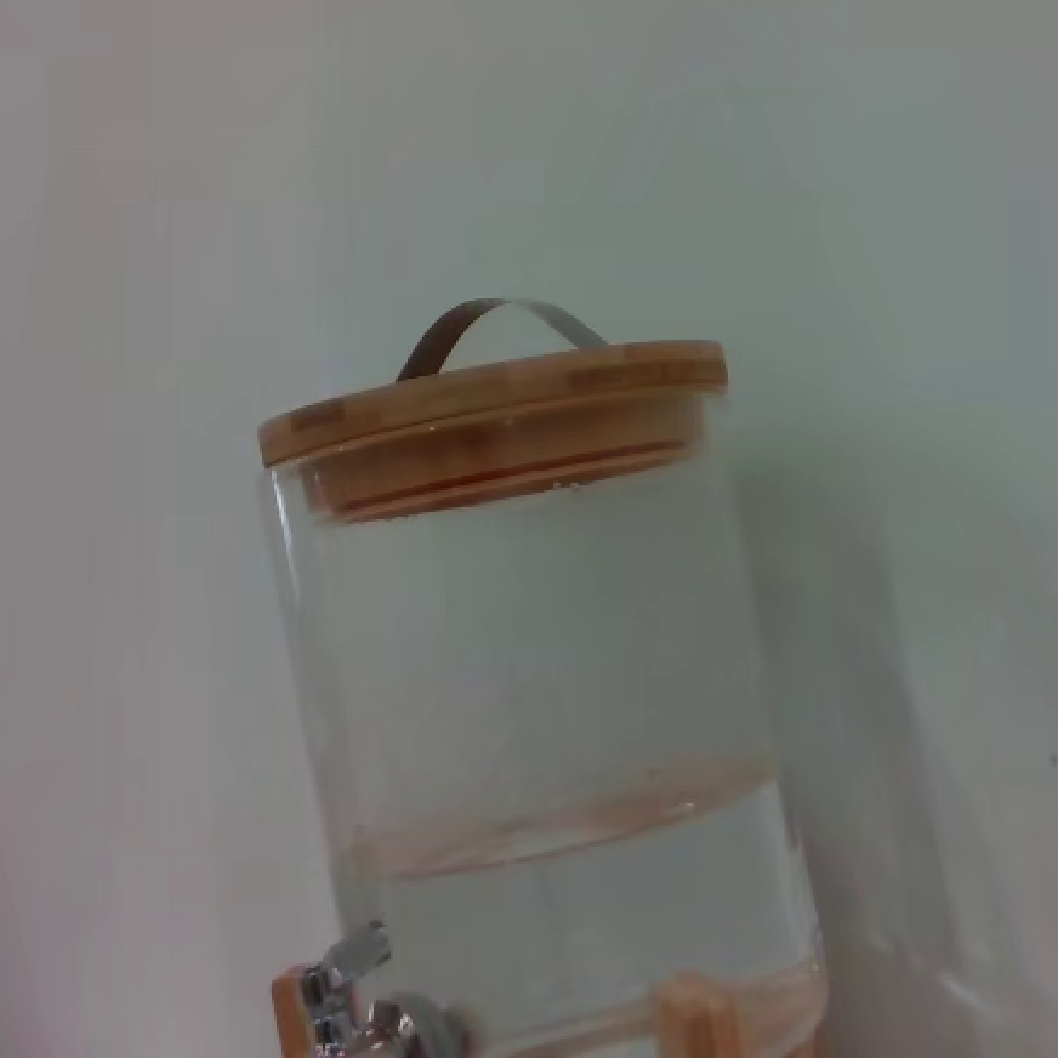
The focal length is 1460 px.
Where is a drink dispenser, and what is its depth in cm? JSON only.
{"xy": [566, 857], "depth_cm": 42.5}
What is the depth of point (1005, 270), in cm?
50.5
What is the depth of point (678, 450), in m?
0.457
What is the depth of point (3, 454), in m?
0.898
